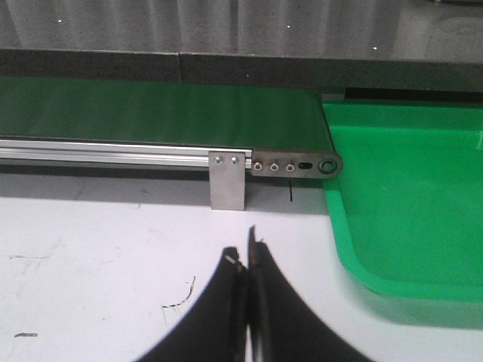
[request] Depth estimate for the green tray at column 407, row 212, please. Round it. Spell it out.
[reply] Thirty-seven centimetres
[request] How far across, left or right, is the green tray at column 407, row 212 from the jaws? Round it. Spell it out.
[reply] Right sixteen centimetres
